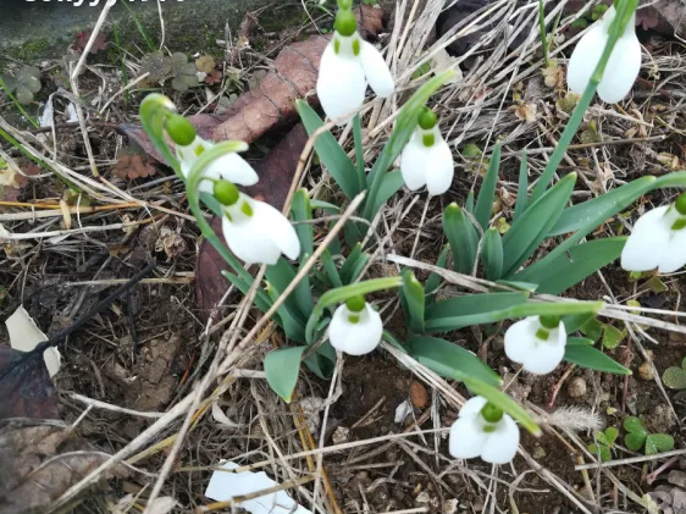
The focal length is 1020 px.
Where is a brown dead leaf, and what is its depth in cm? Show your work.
Location: (266, 192)
Opposite edges: (198, 304), (303, 126)
Apparent span = √((303 - 198)² + (304 - 126)²) = 207 px
Real span ≈ 9.2 cm
Distance from the camera = focal length · real span / apparent span = 1020 · 9.2 / 207 = 45.3 cm
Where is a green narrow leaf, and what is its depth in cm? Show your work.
Location: (507, 314)
Opposite edges: (426, 322), (603, 303)
Apparent span = √((603 - 426)² + (322 - 303)²) = 178 px
Real span ≈ 6.2 cm
Distance from the camera = focal length · real span / apparent span = 1020 · 6.2 / 178 = 35.5 cm
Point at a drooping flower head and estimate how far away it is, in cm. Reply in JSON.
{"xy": [348, 61], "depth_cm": 33.5}
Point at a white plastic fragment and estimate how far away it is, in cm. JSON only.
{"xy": [263, 503], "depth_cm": 40.6}
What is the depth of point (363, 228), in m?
0.422
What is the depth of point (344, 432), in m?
0.418
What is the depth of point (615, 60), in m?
0.338
